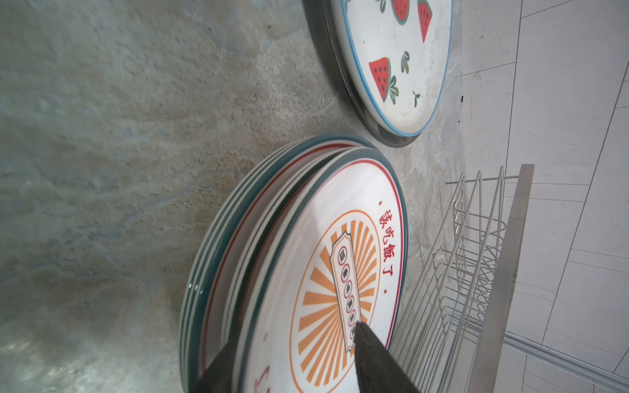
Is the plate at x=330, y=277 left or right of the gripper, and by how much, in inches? Roughly 0.7 inches right for the plate at x=330, y=277.
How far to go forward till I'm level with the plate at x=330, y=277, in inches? It's 1.6 inches.
